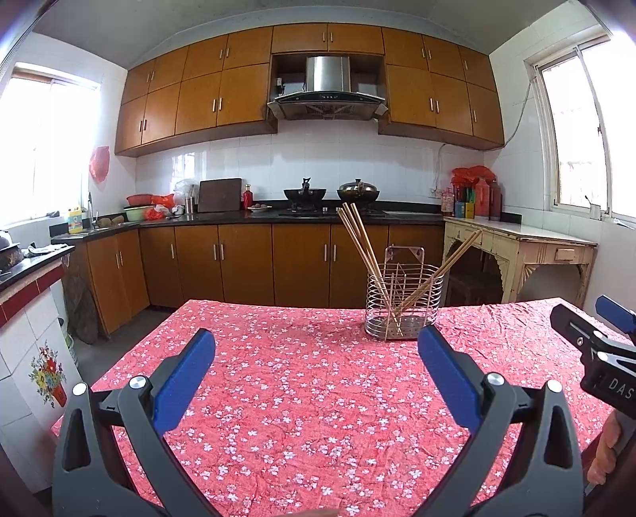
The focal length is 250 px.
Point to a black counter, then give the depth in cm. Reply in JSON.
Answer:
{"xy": [278, 216], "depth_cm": 147.0}

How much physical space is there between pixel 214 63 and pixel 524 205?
8.639 feet

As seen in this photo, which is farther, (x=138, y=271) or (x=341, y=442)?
(x=138, y=271)

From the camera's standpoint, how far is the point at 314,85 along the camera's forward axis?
1453 millimetres

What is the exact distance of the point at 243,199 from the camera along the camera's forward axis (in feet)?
6.221

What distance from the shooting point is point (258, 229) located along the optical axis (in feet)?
4.819

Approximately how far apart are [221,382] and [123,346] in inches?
54.82

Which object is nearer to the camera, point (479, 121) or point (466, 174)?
point (479, 121)

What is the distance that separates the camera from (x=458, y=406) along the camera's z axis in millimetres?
66

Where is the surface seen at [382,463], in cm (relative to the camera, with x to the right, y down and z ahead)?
(6.6, 20.7, 17.7)

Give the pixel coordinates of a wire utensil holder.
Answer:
(404, 302)

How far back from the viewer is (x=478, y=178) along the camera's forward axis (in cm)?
156.8

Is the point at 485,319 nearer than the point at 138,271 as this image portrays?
Yes

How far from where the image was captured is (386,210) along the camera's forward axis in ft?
6.345

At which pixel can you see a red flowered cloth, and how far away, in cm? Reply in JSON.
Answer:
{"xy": [318, 397], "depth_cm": 28.2}

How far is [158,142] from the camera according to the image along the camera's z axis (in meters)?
1.585

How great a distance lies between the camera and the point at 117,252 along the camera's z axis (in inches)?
49.40

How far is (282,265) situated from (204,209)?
93.8 centimetres

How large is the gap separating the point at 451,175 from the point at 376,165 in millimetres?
702

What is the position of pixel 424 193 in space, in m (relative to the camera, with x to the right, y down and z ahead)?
(0.911, -0.553, 1.896)
